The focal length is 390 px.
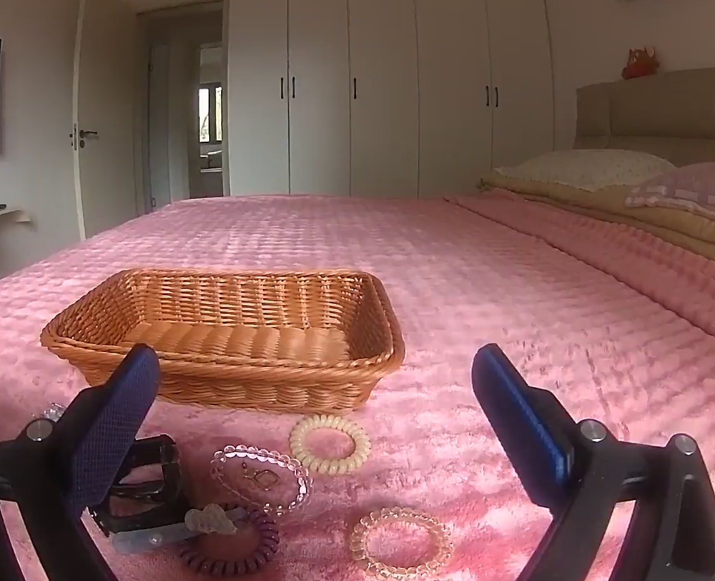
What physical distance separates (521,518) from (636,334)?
0.344 meters

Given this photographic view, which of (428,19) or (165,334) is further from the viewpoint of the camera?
(428,19)

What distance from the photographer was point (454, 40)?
195.0 centimetres

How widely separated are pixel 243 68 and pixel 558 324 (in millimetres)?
2169

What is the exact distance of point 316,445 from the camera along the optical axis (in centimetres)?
25.4

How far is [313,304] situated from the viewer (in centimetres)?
41.6

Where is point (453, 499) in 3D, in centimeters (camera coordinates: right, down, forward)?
(6.1, 12.9, 20.6)

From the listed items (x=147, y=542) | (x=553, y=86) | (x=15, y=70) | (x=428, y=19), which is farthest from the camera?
(x=553, y=86)

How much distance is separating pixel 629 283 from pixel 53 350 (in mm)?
796

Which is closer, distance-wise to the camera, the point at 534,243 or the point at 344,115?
the point at 534,243

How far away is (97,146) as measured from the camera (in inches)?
78.97

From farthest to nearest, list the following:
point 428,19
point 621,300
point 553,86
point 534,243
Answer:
point 553,86 > point 428,19 > point 534,243 > point 621,300

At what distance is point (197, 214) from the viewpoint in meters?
1.106

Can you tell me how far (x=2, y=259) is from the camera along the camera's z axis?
1314 millimetres

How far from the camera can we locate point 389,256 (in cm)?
71.3

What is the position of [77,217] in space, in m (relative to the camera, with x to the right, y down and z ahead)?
(-1.739, -0.412, 1.913)

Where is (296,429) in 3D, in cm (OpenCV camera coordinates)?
(-4.2, 10.3, 26.8)

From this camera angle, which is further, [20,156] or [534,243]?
[20,156]

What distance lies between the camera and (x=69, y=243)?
6.053ft

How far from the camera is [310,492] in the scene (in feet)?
0.697

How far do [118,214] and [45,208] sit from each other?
80.2 cm

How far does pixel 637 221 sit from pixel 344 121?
174.5cm

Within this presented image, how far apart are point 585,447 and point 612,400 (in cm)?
29.5
